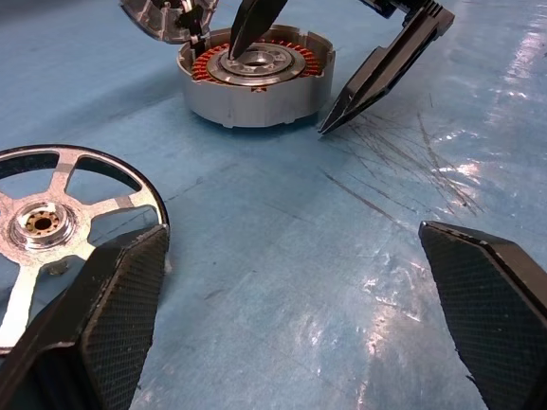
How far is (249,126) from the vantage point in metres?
0.210

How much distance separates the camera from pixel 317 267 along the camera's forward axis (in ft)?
0.483

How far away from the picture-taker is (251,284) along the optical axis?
14.1 centimetres

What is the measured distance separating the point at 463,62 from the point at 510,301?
28.0 cm

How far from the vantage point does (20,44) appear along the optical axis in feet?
1.052

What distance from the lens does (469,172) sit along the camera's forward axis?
193 millimetres

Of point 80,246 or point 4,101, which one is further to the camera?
point 4,101

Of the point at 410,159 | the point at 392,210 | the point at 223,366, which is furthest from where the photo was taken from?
the point at 410,159

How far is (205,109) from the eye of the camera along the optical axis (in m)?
0.211

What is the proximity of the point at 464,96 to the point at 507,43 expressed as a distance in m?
0.121

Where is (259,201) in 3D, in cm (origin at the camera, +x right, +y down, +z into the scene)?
(-0.7, -0.2, 17.6)

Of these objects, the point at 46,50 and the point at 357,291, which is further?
the point at 46,50

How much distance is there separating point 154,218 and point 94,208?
3.4 cm

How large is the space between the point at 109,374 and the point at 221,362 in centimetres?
5.7

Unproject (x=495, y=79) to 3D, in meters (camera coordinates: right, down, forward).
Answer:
(0.160, -0.091, 0.271)

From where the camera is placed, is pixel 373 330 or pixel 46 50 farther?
pixel 46 50

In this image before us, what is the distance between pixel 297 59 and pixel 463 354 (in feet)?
0.619

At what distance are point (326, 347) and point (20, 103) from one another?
9.81 inches

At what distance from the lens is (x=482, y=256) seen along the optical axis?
3.06 inches

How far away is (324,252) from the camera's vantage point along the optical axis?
15.3 centimetres

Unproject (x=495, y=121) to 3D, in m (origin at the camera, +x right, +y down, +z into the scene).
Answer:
(0.135, -0.051, 0.228)

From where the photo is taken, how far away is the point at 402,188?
0.601 ft

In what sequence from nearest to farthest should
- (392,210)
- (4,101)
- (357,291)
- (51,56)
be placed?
(357,291), (392,210), (4,101), (51,56)
